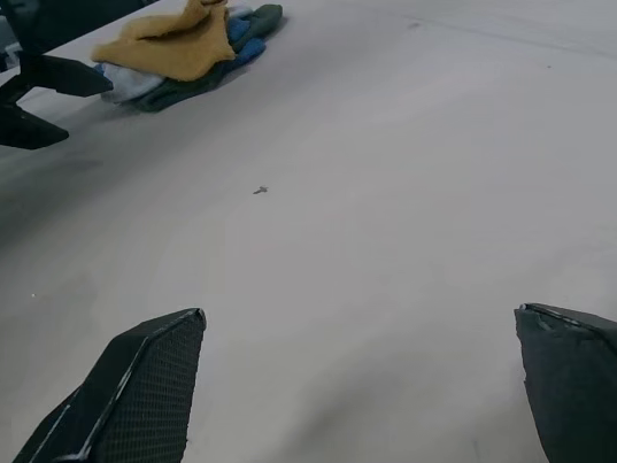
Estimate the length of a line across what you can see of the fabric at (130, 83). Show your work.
Physical span ~ 2.6 cm
Edges: (127, 100), (134, 70)
Apparent span = sqrt((134 - 127)**2 + (100 - 70)**2) = 31 px
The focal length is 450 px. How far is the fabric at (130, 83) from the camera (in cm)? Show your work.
Depth = focal length * physical span / apparent span = 450 * 2.6 / 31 = 37.7 cm
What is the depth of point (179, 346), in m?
0.086
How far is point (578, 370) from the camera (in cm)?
7.4
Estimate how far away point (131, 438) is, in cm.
6.4
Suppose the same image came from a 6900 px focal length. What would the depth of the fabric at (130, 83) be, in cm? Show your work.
Depth = focal length * physical span / apparent span = 6900 * 2.6 / 31 = 578.7 cm
